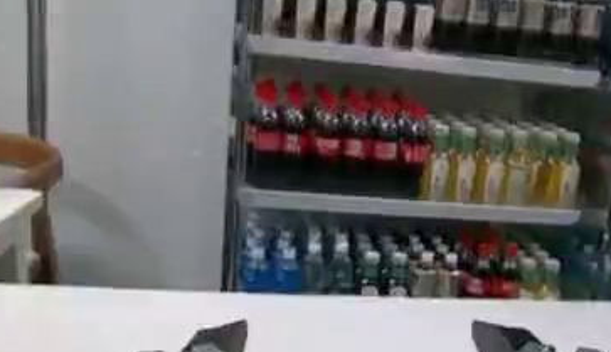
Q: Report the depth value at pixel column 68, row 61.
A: 1801 millimetres
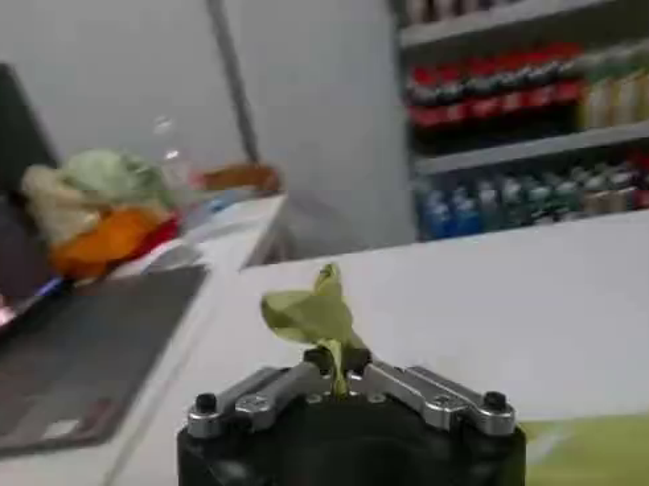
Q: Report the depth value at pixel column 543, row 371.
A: 357 millimetres
